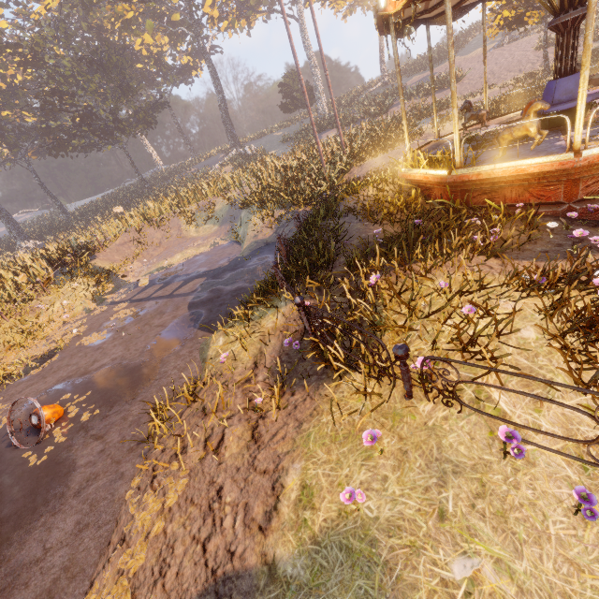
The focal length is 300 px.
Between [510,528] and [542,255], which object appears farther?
[542,255]

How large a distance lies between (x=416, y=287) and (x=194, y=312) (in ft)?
22.4

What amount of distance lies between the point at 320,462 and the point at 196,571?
163 cm

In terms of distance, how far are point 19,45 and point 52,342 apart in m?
39.9

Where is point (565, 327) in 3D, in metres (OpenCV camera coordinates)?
(3.17, 0.33, 3.57)

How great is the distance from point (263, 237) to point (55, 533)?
11.1 meters

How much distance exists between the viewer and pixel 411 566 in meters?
2.29

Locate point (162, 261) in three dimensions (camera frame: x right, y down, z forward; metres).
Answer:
(-7.03, -1.94, 15.36)

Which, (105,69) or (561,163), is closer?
(561,163)

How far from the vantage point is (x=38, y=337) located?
11680 mm

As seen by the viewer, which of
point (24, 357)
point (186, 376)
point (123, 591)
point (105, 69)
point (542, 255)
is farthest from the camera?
point (105, 69)

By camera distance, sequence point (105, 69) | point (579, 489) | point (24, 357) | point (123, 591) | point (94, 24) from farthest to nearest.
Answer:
point (94, 24)
point (105, 69)
point (24, 357)
point (123, 591)
point (579, 489)

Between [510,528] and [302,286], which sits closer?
[510,528]

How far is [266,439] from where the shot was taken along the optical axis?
4.09 m

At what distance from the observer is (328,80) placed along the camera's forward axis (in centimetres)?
1407

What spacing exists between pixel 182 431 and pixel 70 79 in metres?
42.9

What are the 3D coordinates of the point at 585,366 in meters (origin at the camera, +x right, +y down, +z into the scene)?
(2.99, 0.70, 3.13)

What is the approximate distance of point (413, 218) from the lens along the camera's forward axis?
7281 mm

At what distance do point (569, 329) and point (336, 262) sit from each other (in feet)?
14.0

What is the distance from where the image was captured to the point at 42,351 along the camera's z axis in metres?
10.5

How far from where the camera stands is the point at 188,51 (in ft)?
143

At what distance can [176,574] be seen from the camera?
3.10m

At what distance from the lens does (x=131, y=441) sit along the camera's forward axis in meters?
5.21
